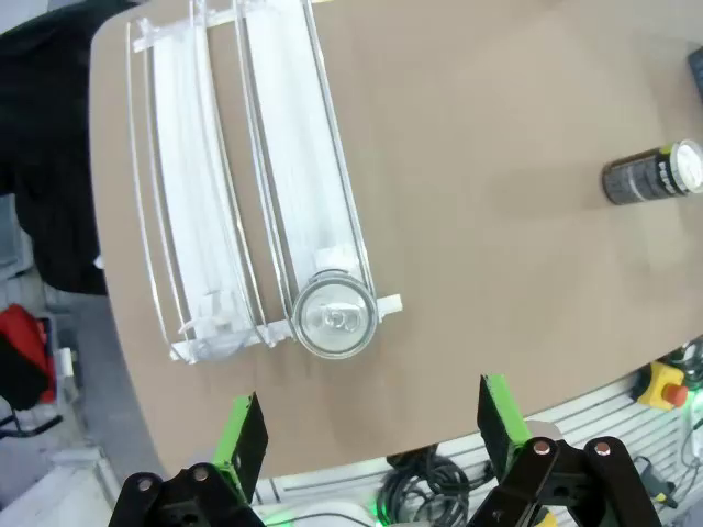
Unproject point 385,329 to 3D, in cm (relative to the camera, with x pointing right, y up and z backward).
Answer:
(2.6, -4.7, -40.8)

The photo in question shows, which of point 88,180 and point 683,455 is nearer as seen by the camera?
point 683,455

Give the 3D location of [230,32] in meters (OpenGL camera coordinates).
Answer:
(-0.146, 0.285, -0.370)

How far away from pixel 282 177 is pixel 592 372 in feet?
1.417

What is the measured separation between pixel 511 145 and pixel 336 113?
19.6 centimetres

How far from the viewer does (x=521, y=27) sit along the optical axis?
395 mm

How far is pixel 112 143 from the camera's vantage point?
37.0 cm

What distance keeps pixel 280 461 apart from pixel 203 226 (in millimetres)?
269

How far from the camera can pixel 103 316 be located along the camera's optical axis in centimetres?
127.6

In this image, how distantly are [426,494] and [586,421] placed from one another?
305mm

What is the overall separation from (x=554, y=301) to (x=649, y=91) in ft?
1.166

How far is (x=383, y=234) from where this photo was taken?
401 millimetres

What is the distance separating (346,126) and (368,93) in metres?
0.045

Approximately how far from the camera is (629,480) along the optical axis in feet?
0.247

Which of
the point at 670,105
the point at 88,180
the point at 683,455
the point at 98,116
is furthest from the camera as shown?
the point at 88,180

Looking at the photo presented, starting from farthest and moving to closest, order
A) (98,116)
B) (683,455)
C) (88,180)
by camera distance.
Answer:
(88,180) > (683,455) > (98,116)

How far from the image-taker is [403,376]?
412 mm

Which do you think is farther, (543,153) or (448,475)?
(448,475)

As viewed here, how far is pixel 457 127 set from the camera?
0.399 metres

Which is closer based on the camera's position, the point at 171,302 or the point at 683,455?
the point at 171,302

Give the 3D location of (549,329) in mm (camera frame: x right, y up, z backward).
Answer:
(220, -52, -422)

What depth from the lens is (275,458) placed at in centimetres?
40.9

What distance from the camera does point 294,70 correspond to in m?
0.379
